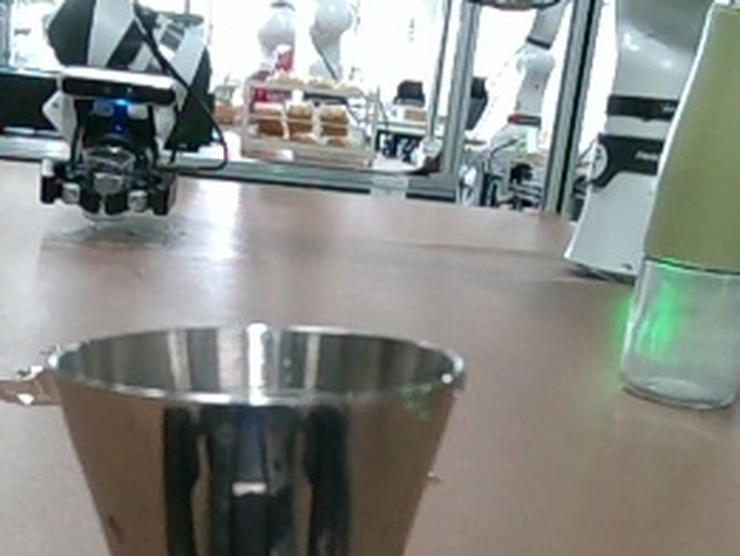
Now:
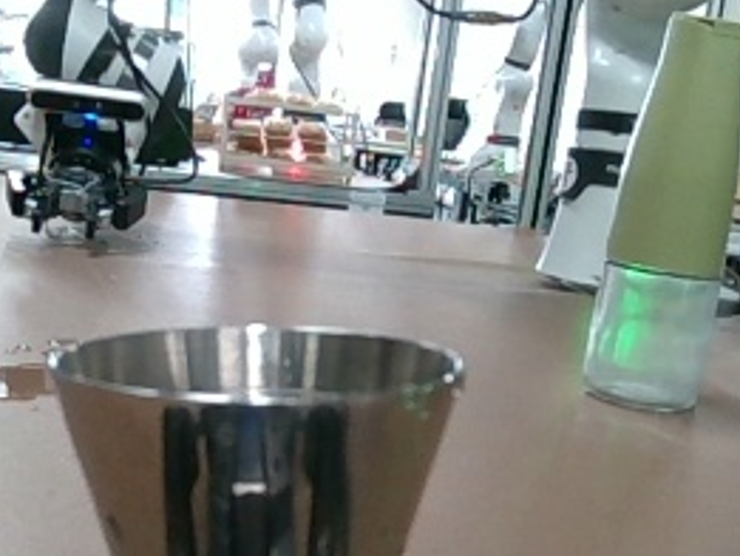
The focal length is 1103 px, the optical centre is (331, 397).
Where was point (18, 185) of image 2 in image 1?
[49, 173]
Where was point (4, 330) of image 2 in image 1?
[38, 330]
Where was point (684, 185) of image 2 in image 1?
[725, 180]
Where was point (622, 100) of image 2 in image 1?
[653, 86]
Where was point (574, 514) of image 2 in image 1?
[618, 521]
